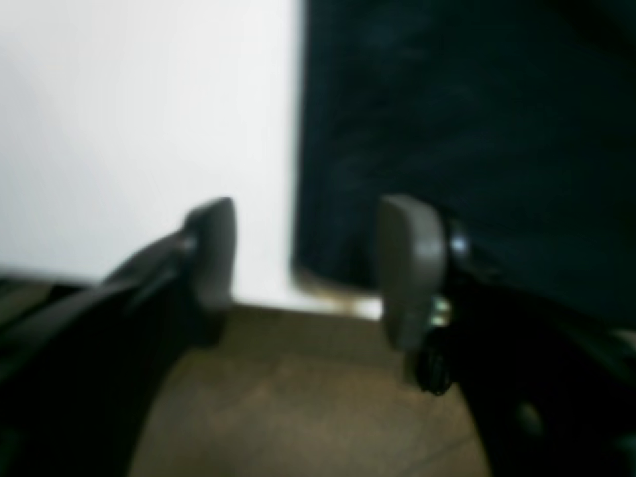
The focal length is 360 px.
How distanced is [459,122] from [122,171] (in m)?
0.15

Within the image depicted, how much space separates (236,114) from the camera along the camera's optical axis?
152 mm

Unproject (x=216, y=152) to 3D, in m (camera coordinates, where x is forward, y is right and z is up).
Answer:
(0.157, -0.044, 0.037)

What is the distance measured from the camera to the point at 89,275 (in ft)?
0.57

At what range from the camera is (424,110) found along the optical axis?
159 mm

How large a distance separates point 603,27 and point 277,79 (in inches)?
5.44

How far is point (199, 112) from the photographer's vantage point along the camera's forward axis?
15.2 cm

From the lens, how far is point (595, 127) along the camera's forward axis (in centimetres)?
15.9

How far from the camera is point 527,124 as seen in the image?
6.29 inches

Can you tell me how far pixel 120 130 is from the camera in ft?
0.51

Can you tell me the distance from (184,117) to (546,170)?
160 millimetres

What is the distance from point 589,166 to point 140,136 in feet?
0.65

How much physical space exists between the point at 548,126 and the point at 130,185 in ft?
0.62

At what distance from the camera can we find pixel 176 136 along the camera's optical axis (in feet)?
0.51

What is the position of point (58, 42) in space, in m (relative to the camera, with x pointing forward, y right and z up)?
(0.148, -0.109, 0.082)

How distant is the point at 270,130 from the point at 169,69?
0.158 ft

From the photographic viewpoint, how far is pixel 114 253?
17.0 centimetres

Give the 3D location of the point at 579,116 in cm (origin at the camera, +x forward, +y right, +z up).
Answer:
(15.8, 11.4, 5.3)
